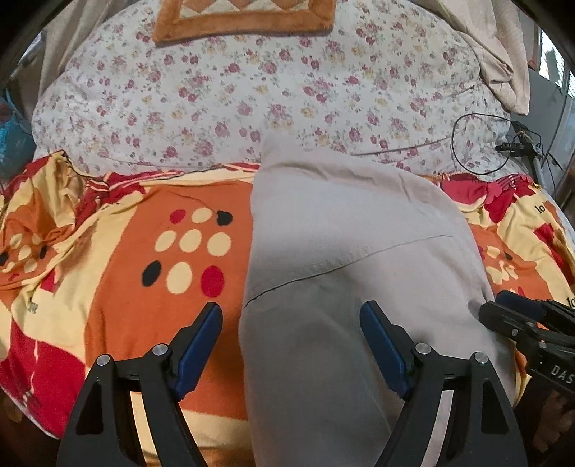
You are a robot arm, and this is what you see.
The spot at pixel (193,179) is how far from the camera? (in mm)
367
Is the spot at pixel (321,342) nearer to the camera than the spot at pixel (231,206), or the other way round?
spot at pixel (321,342)
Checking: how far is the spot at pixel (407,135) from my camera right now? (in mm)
405
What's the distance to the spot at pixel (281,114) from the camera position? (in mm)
373
